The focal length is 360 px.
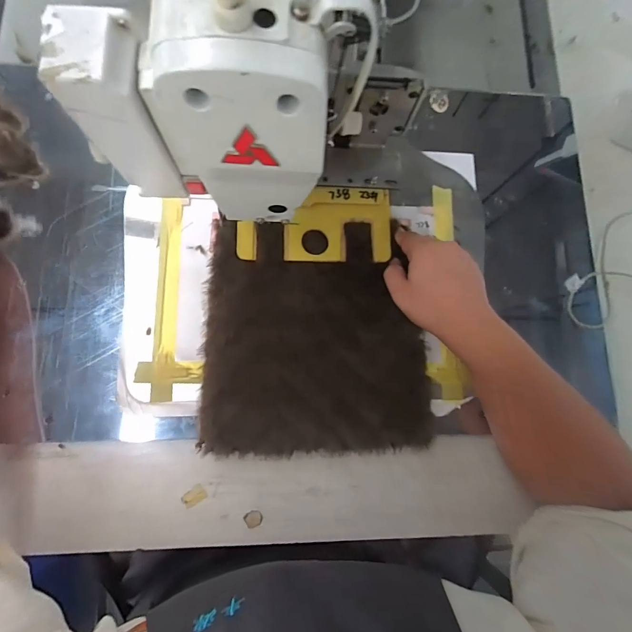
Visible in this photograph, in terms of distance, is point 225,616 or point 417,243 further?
point 417,243

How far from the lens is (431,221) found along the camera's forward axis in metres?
0.46

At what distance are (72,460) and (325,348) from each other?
0.981ft

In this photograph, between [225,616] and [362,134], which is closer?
[225,616]

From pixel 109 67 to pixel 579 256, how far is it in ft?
1.73

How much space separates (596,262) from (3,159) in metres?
0.74

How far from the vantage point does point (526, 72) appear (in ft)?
1.73

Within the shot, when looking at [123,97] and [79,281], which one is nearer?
[123,97]

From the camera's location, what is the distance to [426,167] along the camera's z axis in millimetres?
471

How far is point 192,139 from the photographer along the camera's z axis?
0.23 meters

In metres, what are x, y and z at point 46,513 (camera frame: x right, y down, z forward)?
(-0.287, 0.210, 0.384)

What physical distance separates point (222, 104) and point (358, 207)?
26.1 cm

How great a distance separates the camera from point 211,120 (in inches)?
8.40

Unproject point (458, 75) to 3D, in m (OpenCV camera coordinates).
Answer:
(0.205, -0.346, 0.519)

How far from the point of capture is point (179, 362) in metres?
0.40

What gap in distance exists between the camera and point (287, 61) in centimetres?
18.9

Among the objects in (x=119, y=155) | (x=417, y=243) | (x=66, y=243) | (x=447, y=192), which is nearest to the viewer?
(x=119, y=155)

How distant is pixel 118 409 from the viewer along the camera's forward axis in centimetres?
39.3

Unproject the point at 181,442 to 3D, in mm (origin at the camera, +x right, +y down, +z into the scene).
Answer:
(-150, 141, 402)

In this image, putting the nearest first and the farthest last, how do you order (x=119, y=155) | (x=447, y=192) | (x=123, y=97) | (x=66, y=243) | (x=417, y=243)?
(x=123, y=97) < (x=119, y=155) < (x=417, y=243) < (x=66, y=243) < (x=447, y=192)

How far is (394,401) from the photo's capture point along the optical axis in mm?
394

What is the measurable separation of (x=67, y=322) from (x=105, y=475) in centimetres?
17.3

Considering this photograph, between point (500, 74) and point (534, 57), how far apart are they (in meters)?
0.06
